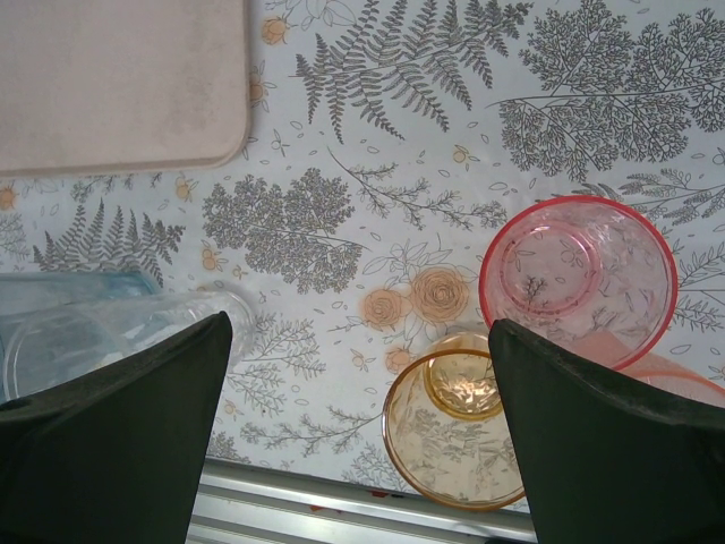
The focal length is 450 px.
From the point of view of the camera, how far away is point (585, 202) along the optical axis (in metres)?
0.20

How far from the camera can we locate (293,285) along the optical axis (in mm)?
332

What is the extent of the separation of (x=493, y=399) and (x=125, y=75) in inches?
14.49

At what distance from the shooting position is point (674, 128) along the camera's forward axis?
0.26 m

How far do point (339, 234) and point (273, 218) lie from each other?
0.05 meters

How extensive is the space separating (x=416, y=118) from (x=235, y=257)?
0.553 ft

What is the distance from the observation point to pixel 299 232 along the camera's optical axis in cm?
32.6

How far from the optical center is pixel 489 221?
292mm

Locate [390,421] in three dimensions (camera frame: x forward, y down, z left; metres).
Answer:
(0.233, 0.079, -0.013)

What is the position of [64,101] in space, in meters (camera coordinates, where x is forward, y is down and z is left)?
(0.363, -0.139, 0.248)

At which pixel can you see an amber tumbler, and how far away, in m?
(453, 425), 0.312 m

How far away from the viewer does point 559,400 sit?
0.10m

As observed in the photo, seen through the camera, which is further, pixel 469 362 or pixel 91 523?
pixel 469 362

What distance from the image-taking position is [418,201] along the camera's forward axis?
30.3 cm

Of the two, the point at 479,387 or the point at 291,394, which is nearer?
the point at 479,387

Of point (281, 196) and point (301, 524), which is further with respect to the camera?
point (301, 524)

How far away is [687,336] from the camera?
27.0cm

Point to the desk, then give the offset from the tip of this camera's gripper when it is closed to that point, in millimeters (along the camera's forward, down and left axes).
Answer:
(374,147), offset (157, -103, -8)

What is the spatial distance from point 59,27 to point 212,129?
0.532ft

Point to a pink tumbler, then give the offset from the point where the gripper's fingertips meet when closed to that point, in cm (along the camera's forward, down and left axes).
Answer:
[578, 278], offset (13.2, -1.4, -13.7)
